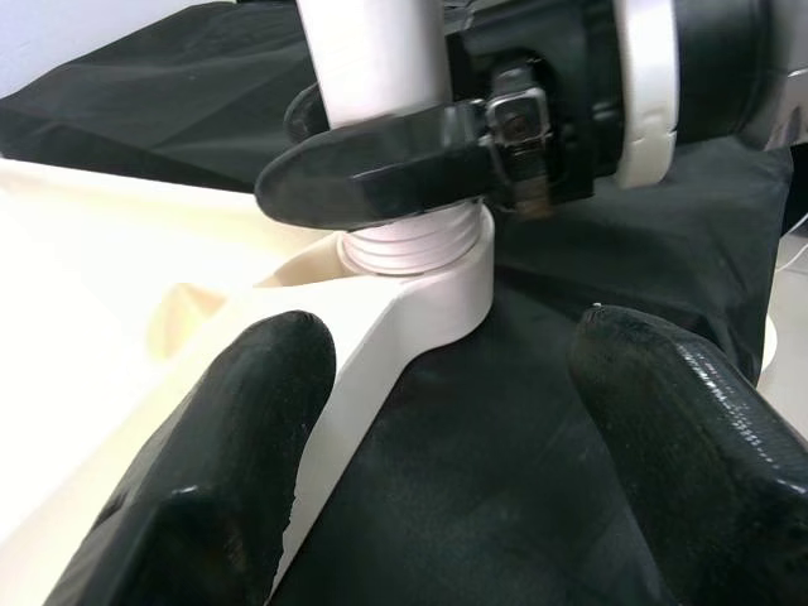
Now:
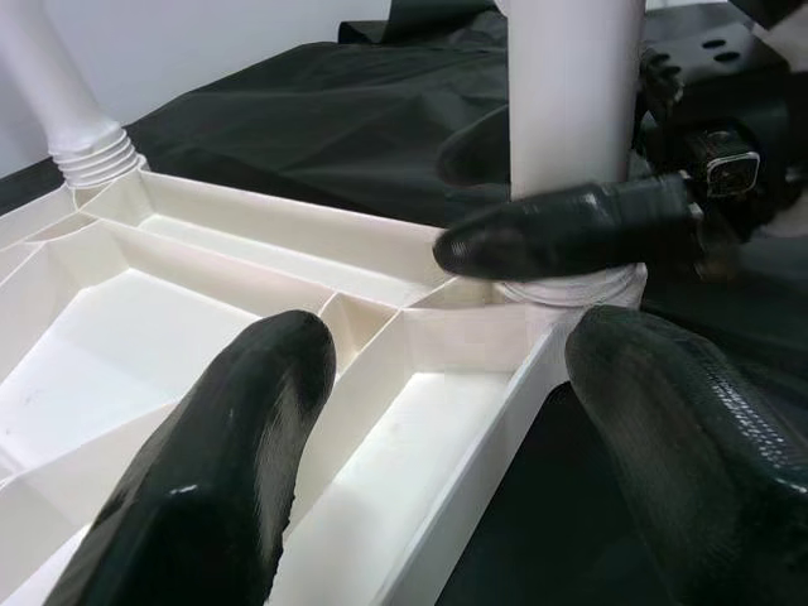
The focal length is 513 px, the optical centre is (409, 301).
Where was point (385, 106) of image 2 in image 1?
[272, 71]
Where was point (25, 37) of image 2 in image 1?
out of view
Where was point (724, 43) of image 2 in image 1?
out of view
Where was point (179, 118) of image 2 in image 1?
[49, 93]
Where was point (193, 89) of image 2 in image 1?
[70, 59]
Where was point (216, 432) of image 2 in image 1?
on the gripper
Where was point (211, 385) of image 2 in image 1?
on the gripper
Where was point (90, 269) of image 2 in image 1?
out of view
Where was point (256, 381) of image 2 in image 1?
on the gripper
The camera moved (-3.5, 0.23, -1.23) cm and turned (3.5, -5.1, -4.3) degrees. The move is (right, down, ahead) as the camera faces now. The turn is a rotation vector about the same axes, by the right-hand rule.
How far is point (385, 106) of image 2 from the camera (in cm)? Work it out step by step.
Same point in image 1: (272, 71)
Lens distortion: small
With the camera's turn undone = (272, 71) rotated by (-3.5, 5.1, 4.3) degrees = (338, 104)
Disparity in x = 338 − 385 = -47 px
Pixels from centre = 338 − 409 = -71 px
Depth = (focal length × move right − pixels from centre × move ahead) / disparity = (513 × (-3.5) − (-71) × (-1.23)) / (-47) = (-1795.5 − 87.33) / (-47) = -1882.83 / (-47) = 40.1 cm
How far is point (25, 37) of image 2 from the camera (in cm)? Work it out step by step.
Same point in image 1: out of view, so can't triangulate
Estimated depth ≈ 28.8 cm
